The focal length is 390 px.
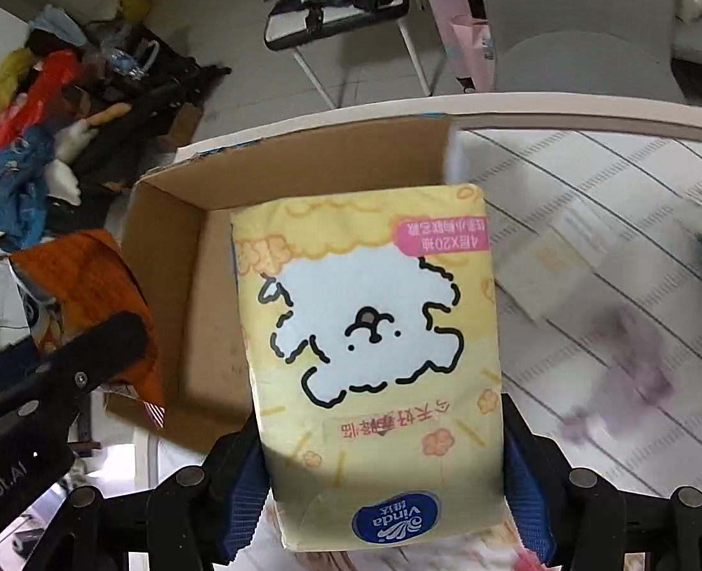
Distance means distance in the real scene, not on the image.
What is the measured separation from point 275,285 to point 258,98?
177.3 cm

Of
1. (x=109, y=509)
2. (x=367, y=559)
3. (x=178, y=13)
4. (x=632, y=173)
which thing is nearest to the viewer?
(x=109, y=509)

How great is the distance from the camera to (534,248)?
313mm

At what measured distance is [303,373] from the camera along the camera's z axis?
8.5 cm

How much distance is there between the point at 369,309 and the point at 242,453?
1.82 inches

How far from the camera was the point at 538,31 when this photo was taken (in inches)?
24.69

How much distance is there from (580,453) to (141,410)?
0.426 m

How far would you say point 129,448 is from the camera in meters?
1.580

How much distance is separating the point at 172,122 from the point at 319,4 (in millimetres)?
1037

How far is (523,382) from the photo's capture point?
297mm

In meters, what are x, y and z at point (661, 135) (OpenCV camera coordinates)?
(0.300, -0.153, 0.274)

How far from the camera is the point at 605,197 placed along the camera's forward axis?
11.52 inches

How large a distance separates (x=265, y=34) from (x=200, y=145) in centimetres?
72.6

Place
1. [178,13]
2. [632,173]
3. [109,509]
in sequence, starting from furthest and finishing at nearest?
1. [178,13]
2. [632,173]
3. [109,509]

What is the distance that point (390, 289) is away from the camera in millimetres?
84

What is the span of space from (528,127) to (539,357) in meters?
0.221

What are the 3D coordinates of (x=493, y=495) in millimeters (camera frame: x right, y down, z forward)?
(36, 54, 86)

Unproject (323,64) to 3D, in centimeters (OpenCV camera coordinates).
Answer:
(-13.1, -92.9, 146.3)

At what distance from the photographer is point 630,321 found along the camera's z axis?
10.50 inches

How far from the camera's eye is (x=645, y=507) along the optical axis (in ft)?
0.179

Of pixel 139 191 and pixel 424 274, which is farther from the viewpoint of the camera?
pixel 139 191
